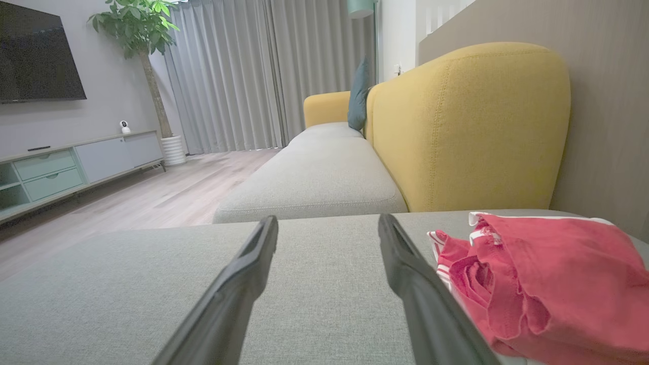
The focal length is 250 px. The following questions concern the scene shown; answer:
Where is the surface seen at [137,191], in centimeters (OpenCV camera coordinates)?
(-173.1, -10.0, 227.5)

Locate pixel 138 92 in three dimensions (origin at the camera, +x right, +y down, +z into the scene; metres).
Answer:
(-2.286, -1.354, 2.995)

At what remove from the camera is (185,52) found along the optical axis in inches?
136.95

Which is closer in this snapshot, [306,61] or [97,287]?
[97,287]

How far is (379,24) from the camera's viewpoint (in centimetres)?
306.3

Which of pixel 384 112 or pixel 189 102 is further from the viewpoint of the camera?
pixel 189 102

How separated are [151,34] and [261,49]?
1308 mm

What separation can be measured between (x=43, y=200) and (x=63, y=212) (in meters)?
0.249

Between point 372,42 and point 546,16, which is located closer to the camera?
point 546,16

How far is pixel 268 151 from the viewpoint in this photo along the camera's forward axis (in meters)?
3.679

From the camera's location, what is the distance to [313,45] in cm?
340.4

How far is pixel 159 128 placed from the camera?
3289 mm

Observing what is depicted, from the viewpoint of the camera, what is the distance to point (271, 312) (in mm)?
267

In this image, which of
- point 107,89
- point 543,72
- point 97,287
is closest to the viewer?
point 97,287

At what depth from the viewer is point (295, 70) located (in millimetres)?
3523

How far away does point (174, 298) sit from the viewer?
0.302 meters

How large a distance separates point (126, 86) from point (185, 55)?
1059 mm

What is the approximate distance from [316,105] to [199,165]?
1.676 metres

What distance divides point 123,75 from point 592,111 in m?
3.909

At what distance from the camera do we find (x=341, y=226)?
0.442 metres

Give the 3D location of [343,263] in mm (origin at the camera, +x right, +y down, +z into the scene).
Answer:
(24, 81, 329)

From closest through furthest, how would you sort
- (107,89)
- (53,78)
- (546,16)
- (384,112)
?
(546,16), (384,112), (53,78), (107,89)

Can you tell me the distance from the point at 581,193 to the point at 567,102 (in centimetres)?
19.2
